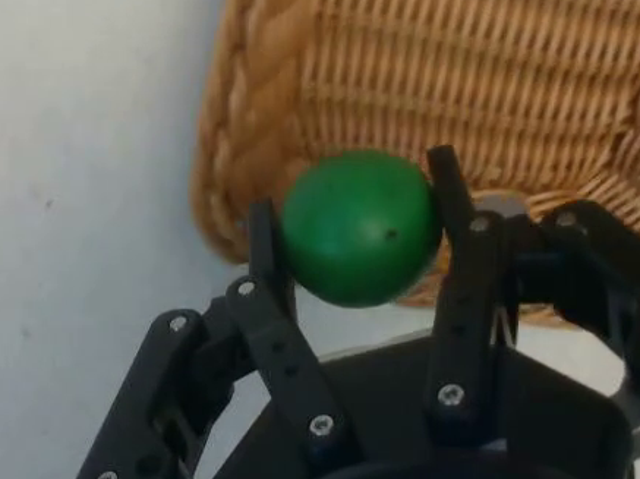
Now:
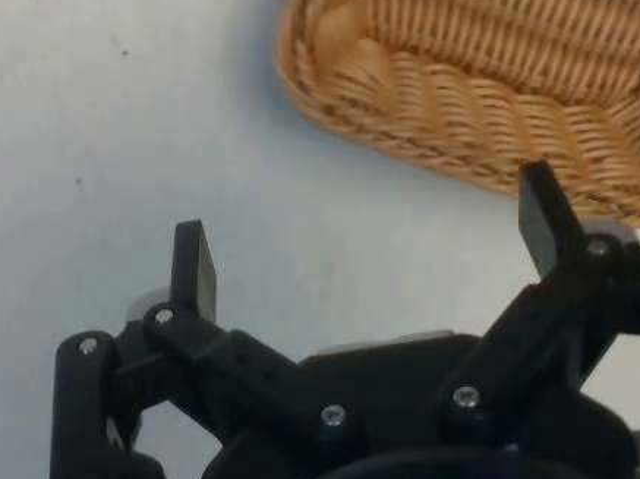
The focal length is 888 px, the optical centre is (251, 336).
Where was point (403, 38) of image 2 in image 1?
[338, 151]
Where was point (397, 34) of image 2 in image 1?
[331, 148]
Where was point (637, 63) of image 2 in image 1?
[606, 137]
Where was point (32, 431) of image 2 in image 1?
out of view
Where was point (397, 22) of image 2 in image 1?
[329, 137]
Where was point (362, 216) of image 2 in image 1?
[332, 325]
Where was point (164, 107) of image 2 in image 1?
[101, 249]
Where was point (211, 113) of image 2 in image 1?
[151, 247]
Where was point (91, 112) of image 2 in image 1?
[26, 263]
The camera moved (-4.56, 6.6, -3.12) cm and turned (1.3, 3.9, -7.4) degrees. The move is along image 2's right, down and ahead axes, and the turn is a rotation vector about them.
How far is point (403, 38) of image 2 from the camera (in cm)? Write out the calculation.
Match in image 1: (338, 151)
Lens distortion: small
With the camera's turn undone = (338, 151) rotated by (-1.3, -3.9, 7.4) degrees = (299, 182)
Shift in y = 182 − 38 = 144 px
Pixels from centre = 182 − 336 = -154 px
Depth = (focal length × move down − pixels from centre × move ahead) / shift = (888 × 6.6 − (-154) × (-3.12)) / 144 = (5860.8 − 480.48) / 144 = 5380.32 / 144 = 37.4 cm
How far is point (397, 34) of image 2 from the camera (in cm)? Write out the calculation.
Match in image 1: (331, 148)
Lens distortion: small
With the camera's turn undone = (331, 148) rotated by (-1.3, -3.9, 7.4) degrees = (292, 178)
Shift in y = 178 − 34 = 144 px
Pixels from centre = 178 − 336 = -158 px
Depth = (focal length × move down − pixels from centre × move ahead) / shift = (888 × 6.6 − (-158) × (-3.12)) / 144 = (5860.8 − 492.96) / 144 = 5367.84 / 144 = 37.3 cm
